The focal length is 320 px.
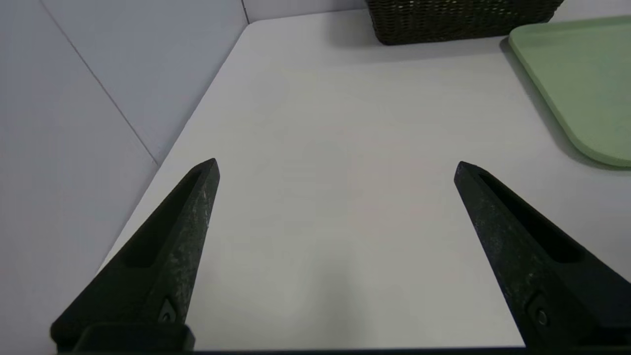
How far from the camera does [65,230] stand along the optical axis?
0.258 meters

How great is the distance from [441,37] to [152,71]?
0.392 metres

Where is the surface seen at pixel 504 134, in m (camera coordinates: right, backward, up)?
(0.189, -0.315, 0.045)

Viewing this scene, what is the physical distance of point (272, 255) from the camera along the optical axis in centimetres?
26.4

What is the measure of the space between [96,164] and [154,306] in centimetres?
27.9

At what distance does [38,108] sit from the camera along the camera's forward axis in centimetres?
23.8

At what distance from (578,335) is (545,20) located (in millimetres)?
511

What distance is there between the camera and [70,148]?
263 mm

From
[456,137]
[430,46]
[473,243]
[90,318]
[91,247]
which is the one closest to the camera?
[90,318]

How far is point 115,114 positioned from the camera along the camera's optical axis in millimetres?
310

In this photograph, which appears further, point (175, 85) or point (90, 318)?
point (175, 85)

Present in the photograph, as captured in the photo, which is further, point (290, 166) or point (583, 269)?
point (290, 166)

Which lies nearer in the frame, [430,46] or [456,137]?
[456,137]

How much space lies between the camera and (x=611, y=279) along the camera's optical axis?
70 millimetres

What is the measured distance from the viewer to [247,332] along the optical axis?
0.737 ft

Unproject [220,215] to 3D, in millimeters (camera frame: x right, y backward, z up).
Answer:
(-90, -304, -34)

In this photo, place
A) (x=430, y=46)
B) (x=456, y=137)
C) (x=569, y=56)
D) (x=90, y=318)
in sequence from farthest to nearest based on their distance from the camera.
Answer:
(x=430, y=46), (x=569, y=56), (x=456, y=137), (x=90, y=318)

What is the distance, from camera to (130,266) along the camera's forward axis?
0.247ft

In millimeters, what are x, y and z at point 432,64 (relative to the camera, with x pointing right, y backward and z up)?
(159, -428, 155)

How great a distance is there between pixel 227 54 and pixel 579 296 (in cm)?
58.6

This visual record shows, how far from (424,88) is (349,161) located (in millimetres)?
151

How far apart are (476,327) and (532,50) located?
377 millimetres

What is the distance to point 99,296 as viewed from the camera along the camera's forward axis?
0.066m
